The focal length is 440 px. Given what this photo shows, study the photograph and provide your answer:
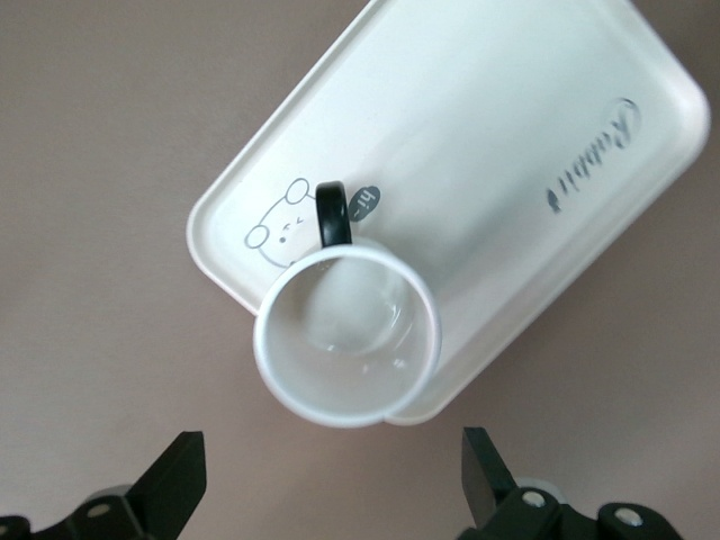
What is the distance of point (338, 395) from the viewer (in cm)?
25.3

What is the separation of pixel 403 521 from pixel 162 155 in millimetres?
328

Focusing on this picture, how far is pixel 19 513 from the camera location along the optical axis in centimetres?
33.0

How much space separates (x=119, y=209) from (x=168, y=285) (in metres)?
0.059

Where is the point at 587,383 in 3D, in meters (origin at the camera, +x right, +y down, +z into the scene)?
(0.172, 0.083, 0.332)

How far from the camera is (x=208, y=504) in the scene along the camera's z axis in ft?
1.104

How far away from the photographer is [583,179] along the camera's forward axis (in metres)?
0.300

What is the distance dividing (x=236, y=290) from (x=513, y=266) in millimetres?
195

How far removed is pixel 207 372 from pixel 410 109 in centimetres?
23.2

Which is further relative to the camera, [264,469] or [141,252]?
[264,469]

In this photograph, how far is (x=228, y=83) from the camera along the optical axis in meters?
0.280

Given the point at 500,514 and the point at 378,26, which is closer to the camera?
the point at 500,514

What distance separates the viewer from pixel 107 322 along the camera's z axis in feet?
1.002

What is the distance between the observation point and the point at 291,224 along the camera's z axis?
297mm

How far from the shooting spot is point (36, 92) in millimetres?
275

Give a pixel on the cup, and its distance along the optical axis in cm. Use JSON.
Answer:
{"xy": [347, 339], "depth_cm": 31.3}

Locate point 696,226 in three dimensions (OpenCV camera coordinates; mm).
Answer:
(241, -35, 313)
